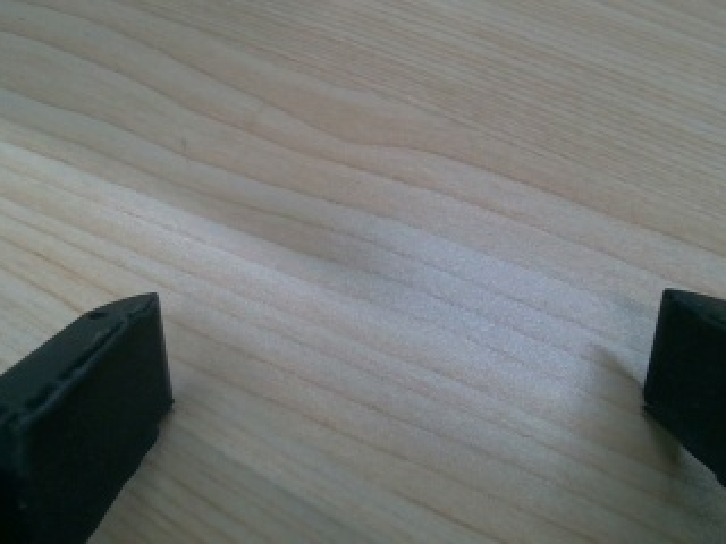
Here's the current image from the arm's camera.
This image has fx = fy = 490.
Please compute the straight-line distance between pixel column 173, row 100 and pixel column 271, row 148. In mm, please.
~32 millimetres.
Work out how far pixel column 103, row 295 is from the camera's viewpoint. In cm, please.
~10.6 centimetres.
